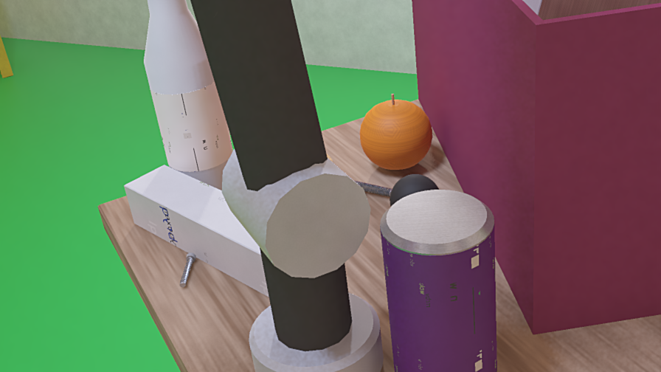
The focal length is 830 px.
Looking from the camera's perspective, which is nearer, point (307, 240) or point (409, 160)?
point (307, 240)

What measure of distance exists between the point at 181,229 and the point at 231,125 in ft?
0.839

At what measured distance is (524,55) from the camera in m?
0.487

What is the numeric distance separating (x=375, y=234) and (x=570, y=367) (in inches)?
8.30

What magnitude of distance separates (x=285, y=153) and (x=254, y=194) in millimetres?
35

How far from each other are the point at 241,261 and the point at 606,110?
0.966 ft

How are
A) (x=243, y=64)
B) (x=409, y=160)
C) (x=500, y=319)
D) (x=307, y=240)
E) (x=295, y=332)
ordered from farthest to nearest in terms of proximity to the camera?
1. (x=409, y=160)
2. (x=500, y=319)
3. (x=295, y=332)
4. (x=307, y=240)
5. (x=243, y=64)

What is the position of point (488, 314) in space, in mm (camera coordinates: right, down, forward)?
(94, 76, 494)

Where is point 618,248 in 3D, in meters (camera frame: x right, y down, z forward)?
(0.186, 0.040, 0.537)

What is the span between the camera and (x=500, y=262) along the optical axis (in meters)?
0.631

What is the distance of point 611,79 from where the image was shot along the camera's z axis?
0.477 metres

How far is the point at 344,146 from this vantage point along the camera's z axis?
2.744ft

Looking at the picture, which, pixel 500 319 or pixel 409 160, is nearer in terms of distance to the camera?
pixel 500 319

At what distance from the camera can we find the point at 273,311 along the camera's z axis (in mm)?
525

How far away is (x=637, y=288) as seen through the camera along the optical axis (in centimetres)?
55.5

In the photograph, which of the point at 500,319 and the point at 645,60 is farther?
the point at 500,319

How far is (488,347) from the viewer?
50.5 centimetres

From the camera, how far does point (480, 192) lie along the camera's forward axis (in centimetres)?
66.4

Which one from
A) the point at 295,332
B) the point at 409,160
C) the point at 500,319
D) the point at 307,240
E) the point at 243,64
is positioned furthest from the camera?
the point at 409,160

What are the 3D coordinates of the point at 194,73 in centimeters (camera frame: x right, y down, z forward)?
(-11.4, -9.4, 69.9)

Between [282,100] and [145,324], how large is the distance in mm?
1809

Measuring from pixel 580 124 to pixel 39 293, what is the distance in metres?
2.090

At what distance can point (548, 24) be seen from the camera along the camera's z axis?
1.499 ft
